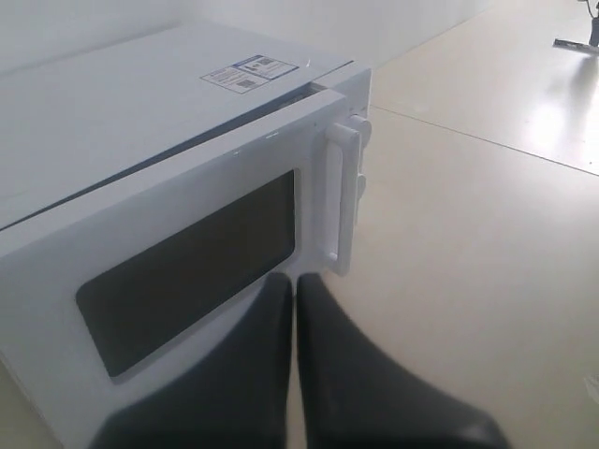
Prompt: I'd like the distance from the camera to the spot at pixel 296,216.
Response: 0.524m

Prompt: depth of the spot at pixel 251,250
Response: 0.487m

Prompt: The spot at pixel 221,74 vs the spot at pixel 237,167: is the first one nearer the camera? Answer yes or no.
Response: No

Prompt: camera to the spot at pixel 146,357 distance pls
Response: 0.429m

Prompt: does the spot at pixel 514,371 sit further than 1m away from the lens
Answer yes or no.
Response: No

